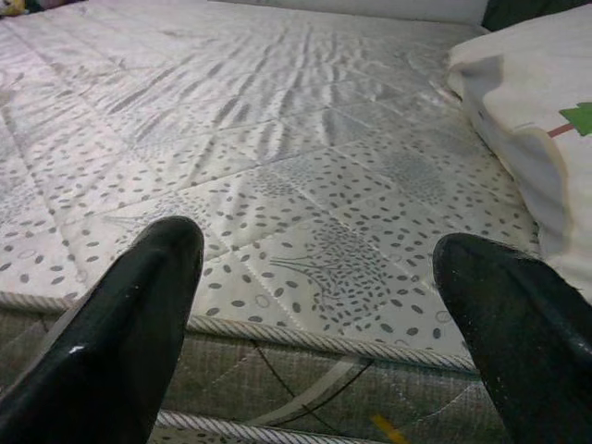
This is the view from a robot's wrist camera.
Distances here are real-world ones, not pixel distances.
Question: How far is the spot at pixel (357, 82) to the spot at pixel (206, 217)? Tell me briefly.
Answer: Around 18.5 inches, point to point.

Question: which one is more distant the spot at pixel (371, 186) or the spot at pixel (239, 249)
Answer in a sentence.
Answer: I'd go with the spot at pixel (371, 186).

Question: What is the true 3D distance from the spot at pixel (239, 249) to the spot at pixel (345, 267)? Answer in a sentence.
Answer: It's about 3.3 inches.

